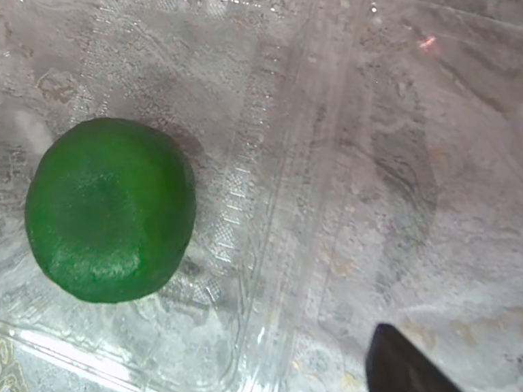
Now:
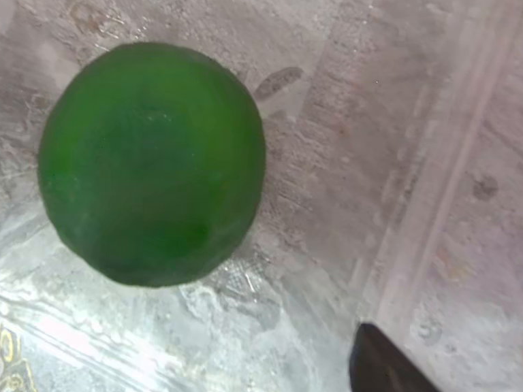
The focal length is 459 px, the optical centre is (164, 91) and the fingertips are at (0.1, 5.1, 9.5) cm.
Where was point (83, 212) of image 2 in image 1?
[55, 250]
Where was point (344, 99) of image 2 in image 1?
[247, 136]
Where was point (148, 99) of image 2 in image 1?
[97, 164]
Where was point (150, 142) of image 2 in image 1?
[100, 196]
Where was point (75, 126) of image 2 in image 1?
[48, 188]
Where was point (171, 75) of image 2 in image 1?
[112, 145]
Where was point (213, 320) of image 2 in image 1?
[158, 320]
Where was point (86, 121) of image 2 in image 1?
[55, 183]
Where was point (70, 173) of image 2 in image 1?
[45, 222]
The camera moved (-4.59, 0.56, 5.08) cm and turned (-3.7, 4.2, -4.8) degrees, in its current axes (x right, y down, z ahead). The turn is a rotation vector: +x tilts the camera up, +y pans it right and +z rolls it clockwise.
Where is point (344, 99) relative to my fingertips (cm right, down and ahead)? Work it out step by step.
Match in image 1: (247, 136)
Lens distortion: small
With the camera's turn undone = (247, 136) rotated by (3.7, -4.2, 4.8) degrees = (210, 111)
Parallax in x = 210 - 344 = -134 px
Pixels from centre = 210 - 164 = 46 px
Depth = (focal length × move right - pixels from centre × move ahead) / parallax = (459 × (-4.59) - 46 × 5.08) / (-134) = (-2106.81 - 233.68) / (-134) = -2340.49 / (-134) = 17.5 cm
Right of the camera = (x - centre x) × depth / focal length = (344 - 164) × 17.5 / 459 = 6.9 cm
Down from the camera = (y - centre y) × depth / focal length = (99 - 91) × 17.5 / 459 = 0.3 cm
From the fingertips = (right, down, depth) - fingertips = (6.9, 0.3, 17.5) - (0.1, 5.1, 9.5) = (6.8, -4.8, 8.0) cm
Between the fingers? no
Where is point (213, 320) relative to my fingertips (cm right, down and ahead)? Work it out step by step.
Match in image 1: (158, 320)
Lens distortion: small
With the camera's turn undone = (158, 320) rotated by (3.7, -4.2, 4.8) degrees = (107, 283)
Parallax in x = 107 - 213 = -106 px
Pixels from centre = 107 - 164 = -57 px
Depth = (focal length × move right - pixels from centre × move ahead) / parallax = (459 × (-4.59) - (-57) × 5.08) / (-106) = (-2106.81 - (-289.56)) / (-106) = -1817.25 / (-106) = 17.1 cm
Right of the camera ≈ 1.8 cm
Down from the camera ≈ 8.0 cm
From the fingertips = (right, down, depth) - fingertips = (1.8, 8.0, 17.1) - (0.1, 5.1, 9.5) = (1.7, 2.9, 7.6) cm
Between the fingers? no
